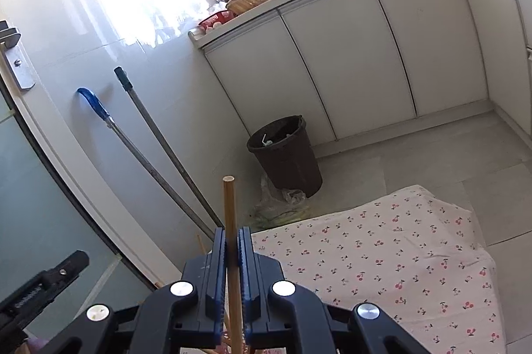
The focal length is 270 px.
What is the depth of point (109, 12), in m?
0.747
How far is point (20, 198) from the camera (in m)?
0.366
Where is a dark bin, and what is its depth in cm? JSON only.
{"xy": [287, 160], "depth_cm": 102.5}
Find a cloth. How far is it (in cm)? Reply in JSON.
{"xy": [407, 252], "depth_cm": 38.1}
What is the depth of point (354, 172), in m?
1.088
